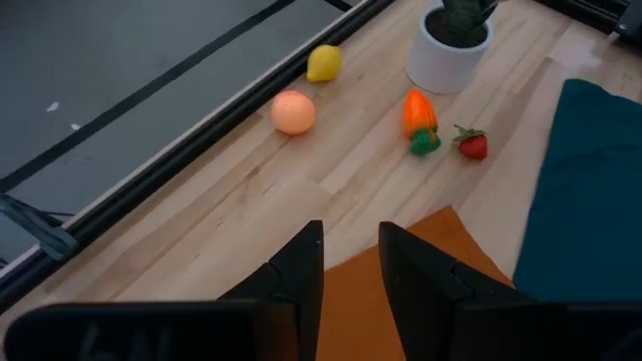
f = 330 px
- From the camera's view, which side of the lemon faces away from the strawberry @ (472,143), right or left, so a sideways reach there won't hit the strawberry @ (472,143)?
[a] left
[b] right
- [a]
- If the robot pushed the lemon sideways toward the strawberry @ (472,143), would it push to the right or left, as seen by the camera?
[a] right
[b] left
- [a]
